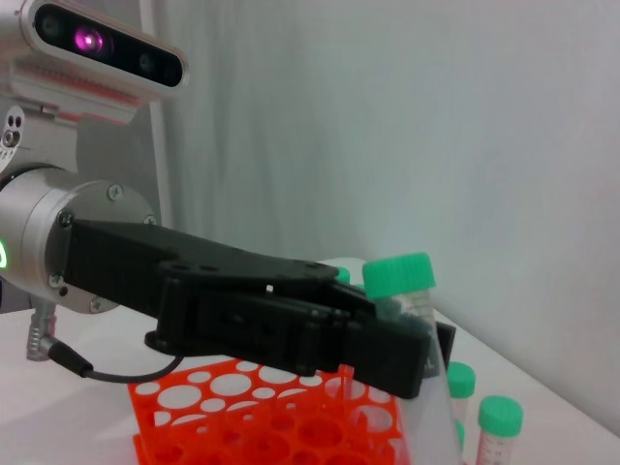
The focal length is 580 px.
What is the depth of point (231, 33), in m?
1.039
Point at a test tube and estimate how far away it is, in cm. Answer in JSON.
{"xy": [500, 417], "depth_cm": 30.3}
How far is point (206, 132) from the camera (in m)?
1.233
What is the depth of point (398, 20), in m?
0.631
